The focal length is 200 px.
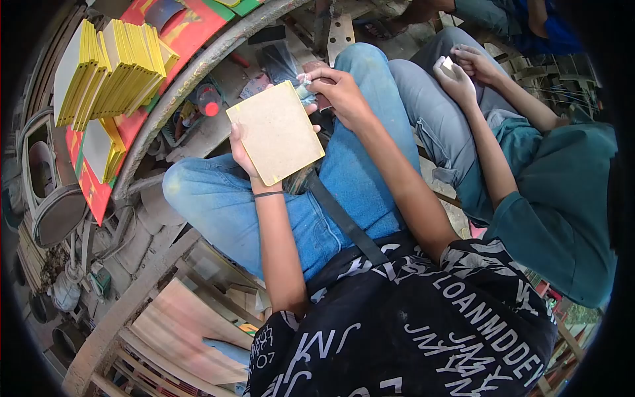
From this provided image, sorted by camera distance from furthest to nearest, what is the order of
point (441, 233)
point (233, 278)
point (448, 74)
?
point (233, 278) → point (448, 74) → point (441, 233)

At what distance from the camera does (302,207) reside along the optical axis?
1.221 ft

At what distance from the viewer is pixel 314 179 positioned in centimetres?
37.2

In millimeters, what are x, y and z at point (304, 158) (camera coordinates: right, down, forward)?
(-14, -72, 322)

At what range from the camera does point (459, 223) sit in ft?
3.442

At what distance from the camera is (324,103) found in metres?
0.297

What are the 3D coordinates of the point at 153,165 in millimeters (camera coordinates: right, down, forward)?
(-768, -185, 739)

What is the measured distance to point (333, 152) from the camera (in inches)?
13.87

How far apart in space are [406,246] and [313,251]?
16.7 cm

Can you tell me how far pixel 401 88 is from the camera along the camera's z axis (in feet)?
1.223

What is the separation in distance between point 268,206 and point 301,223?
0.072 metres

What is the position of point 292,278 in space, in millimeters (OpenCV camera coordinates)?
(-36, 127, 332)

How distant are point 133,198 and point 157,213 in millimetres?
189

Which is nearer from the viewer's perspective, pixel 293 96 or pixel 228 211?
pixel 293 96

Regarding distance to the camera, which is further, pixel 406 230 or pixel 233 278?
pixel 233 278

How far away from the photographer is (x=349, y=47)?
0.306 metres

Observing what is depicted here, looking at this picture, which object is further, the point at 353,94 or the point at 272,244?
the point at 272,244

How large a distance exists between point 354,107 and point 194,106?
20.61 inches

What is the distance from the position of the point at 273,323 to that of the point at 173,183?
30.8 centimetres

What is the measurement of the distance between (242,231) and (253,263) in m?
0.070

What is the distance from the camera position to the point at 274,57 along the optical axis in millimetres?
495

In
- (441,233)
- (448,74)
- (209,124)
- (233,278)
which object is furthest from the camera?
(233,278)

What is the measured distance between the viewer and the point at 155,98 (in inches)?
9.66
